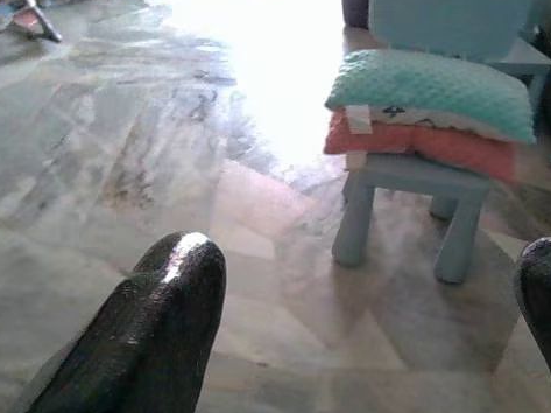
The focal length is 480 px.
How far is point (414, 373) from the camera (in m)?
1.041
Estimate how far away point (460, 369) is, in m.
1.067
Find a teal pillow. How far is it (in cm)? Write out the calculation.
Position in the image: (375, 77)
Endpoints: (338, 74), (530, 108)
Span in pixels = sqrt((530 - 338)^2 + (108 - 74)^2) = 195 px
Actual span ≈ 42.5 cm
Distance from the camera = focal length * actual span / span in pixels = 480 * 42.5 / 195 = 104.6 cm
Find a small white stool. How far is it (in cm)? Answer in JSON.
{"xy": [458, 190], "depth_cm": 108.6}
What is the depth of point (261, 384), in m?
0.979
